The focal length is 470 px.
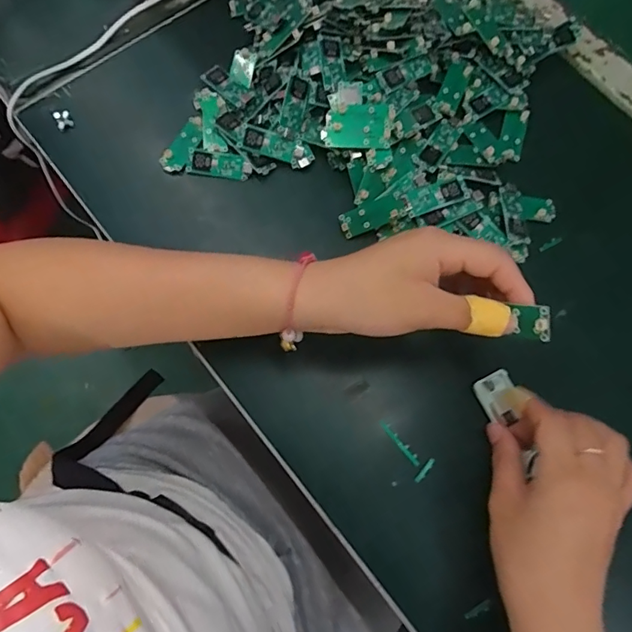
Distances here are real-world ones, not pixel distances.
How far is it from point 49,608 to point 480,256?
0.24 meters

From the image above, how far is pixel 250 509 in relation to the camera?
0.44m

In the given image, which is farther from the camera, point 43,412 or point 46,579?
point 43,412

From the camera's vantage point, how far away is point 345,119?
1.178 ft

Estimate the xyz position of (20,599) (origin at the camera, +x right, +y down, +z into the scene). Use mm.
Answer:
(-102, 98, 164)

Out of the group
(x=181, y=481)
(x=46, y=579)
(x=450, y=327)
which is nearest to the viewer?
(x=46, y=579)

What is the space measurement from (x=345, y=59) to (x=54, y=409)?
0.97m

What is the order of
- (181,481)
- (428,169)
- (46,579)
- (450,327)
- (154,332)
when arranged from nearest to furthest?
1. (46,579)
2. (450,327)
3. (154,332)
4. (428,169)
5. (181,481)

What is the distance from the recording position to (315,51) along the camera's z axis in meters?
0.38

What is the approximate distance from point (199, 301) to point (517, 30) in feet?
1.13

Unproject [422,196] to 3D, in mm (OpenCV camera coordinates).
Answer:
(80, -90, 356)

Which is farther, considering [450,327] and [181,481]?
[181,481]

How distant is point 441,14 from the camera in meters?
0.39

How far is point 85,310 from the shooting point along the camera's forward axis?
27.9 centimetres

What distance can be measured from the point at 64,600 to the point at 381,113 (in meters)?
0.35

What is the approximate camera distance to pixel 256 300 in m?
0.27

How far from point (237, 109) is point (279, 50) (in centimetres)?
5.8

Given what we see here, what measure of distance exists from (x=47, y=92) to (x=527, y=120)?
39.9cm

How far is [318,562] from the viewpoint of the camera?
42.7 cm

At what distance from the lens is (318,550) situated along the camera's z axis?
0.43 meters

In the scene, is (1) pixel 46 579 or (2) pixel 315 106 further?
(2) pixel 315 106

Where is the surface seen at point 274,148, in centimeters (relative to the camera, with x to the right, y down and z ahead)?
(-3.3, -13.2, 37.3)

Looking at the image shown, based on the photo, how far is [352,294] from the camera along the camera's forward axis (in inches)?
10.11
